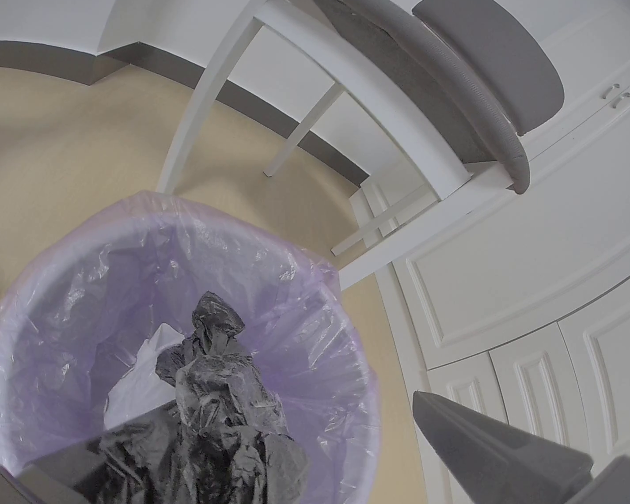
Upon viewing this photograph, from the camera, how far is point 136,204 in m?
0.108

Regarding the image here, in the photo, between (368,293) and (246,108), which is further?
(246,108)

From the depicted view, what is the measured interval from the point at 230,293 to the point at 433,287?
63.5 cm

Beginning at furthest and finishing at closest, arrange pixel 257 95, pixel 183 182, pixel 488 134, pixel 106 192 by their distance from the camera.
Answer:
pixel 257 95
pixel 183 182
pixel 106 192
pixel 488 134

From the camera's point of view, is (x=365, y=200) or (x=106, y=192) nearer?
(x=106, y=192)

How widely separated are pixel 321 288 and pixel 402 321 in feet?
1.983

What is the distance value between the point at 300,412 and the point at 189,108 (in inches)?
16.60

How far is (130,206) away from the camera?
0.105m

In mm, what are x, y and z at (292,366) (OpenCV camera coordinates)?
(-18, 93, 171)

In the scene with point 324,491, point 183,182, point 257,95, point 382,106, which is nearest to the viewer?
point 324,491

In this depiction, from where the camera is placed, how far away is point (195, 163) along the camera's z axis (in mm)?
521

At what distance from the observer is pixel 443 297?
23.78 inches

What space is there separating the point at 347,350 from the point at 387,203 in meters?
0.795

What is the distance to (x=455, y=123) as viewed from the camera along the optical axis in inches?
7.42

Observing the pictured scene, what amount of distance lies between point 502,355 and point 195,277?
0.648m

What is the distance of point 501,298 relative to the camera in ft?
1.579

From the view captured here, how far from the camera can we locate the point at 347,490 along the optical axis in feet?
0.326

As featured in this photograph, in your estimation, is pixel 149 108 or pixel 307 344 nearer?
pixel 307 344

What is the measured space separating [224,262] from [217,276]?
0.012 meters

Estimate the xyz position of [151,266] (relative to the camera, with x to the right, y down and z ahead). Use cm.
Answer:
(-10.2, 0.6, 12.3)

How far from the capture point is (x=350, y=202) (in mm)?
1061

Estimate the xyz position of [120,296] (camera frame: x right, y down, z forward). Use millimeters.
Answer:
(-121, 24, 112)

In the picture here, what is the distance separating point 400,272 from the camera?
2.428ft
